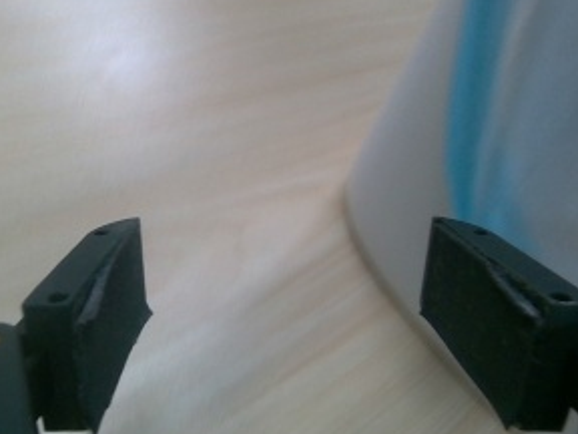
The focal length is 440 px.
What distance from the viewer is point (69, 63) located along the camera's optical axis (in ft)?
0.722

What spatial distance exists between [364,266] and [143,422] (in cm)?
11.6

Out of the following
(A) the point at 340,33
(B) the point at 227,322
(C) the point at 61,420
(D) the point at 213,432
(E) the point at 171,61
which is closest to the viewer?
(C) the point at 61,420

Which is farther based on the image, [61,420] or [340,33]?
[340,33]

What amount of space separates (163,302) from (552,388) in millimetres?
131

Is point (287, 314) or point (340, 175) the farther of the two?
point (340, 175)

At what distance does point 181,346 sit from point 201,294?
0.91 inches

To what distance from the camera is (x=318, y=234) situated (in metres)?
0.210

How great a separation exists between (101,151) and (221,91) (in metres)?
0.078

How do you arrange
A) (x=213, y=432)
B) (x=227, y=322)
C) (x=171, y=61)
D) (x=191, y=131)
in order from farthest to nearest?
(x=171, y=61)
(x=191, y=131)
(x=227, y=322)
(x=213, y=432)

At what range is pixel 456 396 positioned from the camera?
0.181m

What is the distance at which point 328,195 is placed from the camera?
0.224 m

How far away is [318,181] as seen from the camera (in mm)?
227

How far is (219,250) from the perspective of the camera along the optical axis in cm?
18.9

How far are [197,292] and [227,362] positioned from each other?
3.1 centimetres

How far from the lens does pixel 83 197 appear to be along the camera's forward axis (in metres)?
0.182

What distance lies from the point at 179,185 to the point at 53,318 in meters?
0.144

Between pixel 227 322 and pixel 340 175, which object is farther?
pixel 340 175

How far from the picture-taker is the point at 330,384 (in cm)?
16.9

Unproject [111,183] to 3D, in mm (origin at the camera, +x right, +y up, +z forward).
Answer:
(-81, 15, 191)

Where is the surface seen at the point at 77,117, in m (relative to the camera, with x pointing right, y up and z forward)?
(-0.103, 0.048, 0.201)

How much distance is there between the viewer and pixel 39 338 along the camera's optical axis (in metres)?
0.062

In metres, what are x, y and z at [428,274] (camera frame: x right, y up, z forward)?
(0.031, -0.013, 0.103)
